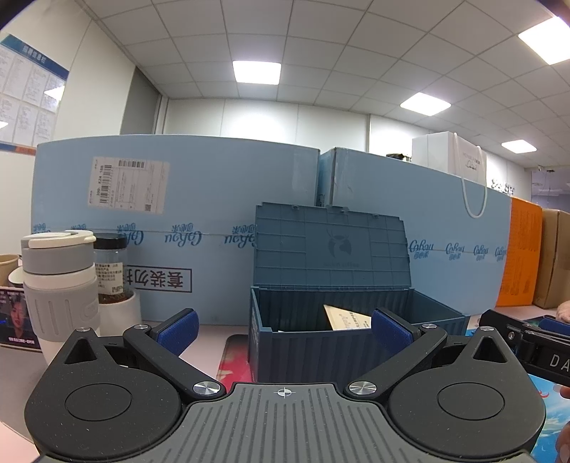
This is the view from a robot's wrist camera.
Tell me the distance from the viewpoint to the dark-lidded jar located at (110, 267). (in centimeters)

27 centimeters, roughly.

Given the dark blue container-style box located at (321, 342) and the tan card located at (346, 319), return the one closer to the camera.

The dark blue container-style box is nearer.

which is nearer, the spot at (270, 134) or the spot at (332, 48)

The closer one is the spot at (332, 48).

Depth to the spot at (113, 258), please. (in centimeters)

Estimated at 27 centimeters.

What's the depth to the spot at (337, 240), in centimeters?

The spot at (337, 240) sits about 32 centimeters away.

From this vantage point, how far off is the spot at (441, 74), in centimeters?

Somewhere near 215 centimeters.

